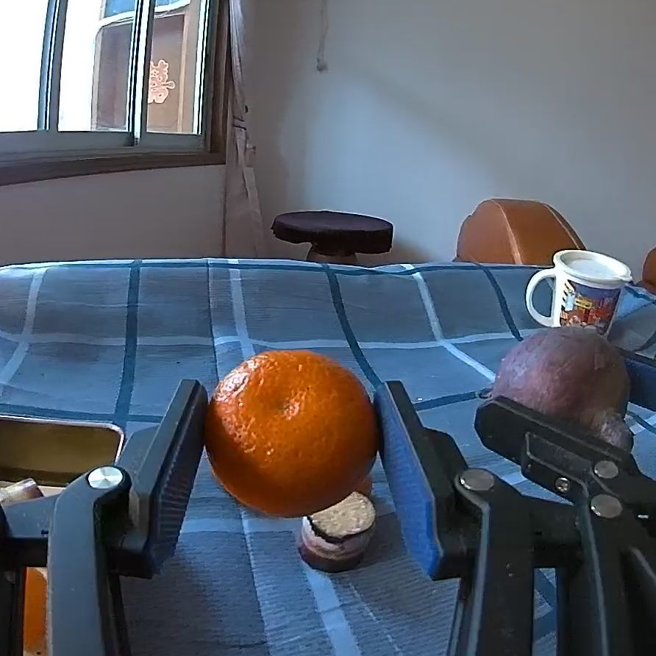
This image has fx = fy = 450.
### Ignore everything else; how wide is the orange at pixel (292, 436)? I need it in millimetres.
42 mm.

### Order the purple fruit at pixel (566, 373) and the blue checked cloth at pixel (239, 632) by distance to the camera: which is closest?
The purple fruit.

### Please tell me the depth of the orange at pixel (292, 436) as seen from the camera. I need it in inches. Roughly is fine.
4 in.

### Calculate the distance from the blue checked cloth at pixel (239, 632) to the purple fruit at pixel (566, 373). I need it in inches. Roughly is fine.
6 in.

